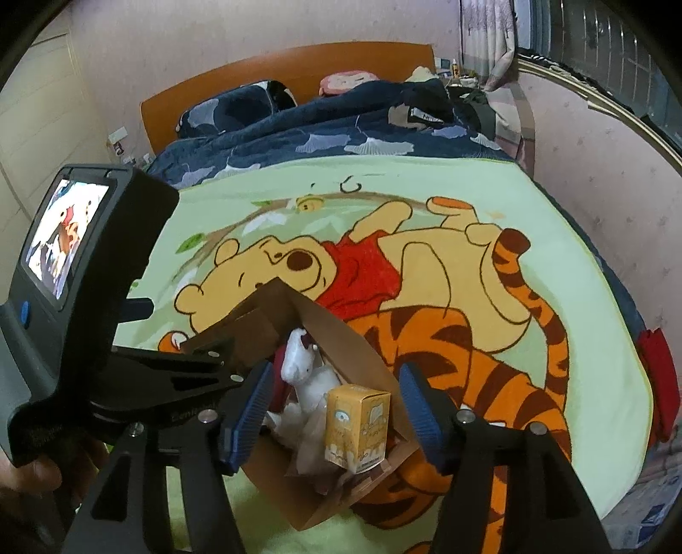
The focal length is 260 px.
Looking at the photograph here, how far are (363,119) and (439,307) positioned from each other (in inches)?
40.89

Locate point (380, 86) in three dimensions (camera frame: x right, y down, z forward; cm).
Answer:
(23.1, -108.5, 103.5)

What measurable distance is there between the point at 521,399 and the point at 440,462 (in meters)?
0.39

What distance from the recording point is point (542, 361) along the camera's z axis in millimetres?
347

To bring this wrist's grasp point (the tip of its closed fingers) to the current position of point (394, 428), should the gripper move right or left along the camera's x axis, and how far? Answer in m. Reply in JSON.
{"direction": "right", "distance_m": 0.068}

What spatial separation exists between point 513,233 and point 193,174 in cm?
116.7

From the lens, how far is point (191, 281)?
53.4cm

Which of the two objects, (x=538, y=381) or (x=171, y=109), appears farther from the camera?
(x=171, y=109)

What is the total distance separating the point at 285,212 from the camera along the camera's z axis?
61.9cm

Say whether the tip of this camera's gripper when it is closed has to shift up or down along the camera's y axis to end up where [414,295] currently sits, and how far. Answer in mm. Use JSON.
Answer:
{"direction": "up", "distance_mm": 35}

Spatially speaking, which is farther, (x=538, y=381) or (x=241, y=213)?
(x=241, y=213)

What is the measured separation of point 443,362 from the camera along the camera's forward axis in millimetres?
377

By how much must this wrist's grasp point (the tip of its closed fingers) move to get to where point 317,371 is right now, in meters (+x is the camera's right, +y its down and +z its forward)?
(-0.027, 0.073, 0.229)

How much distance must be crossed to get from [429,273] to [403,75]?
1.50m

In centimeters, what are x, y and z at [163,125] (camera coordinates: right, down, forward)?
(-113.5, -110.6, 117.1)

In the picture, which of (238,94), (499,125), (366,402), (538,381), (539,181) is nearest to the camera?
(366,402)

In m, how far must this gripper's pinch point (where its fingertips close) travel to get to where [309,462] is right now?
0.19

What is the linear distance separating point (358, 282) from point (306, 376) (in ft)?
0.70

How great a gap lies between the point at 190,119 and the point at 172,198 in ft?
5.47

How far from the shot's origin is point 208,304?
0.49 meters

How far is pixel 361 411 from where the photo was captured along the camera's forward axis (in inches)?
8.60

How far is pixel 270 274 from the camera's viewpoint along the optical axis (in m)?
0.51

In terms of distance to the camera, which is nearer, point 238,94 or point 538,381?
point 538,381

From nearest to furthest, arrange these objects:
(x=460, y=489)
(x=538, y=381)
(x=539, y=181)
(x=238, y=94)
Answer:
(x=460, y=489) → (x=538, y=381) → (x=539, y=181) → (x=238, y=94)

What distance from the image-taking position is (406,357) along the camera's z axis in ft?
1.27

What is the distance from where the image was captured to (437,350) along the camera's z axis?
389 mm

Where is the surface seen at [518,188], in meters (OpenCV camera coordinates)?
(0.580, -0.336, 0.635)
